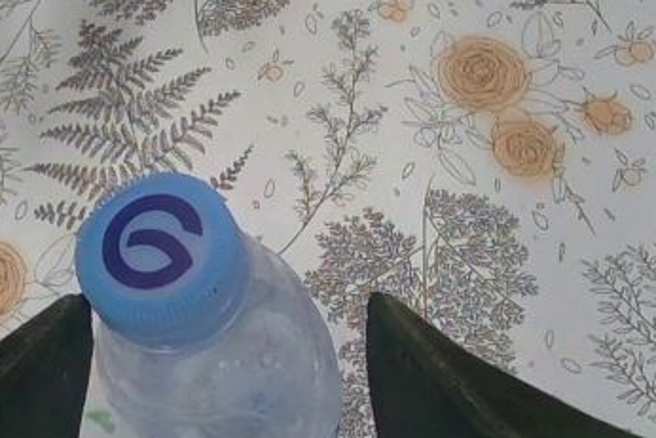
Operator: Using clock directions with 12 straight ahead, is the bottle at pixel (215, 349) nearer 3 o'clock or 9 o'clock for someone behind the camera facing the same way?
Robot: 9 o'clock
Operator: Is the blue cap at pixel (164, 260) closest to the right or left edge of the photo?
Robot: left
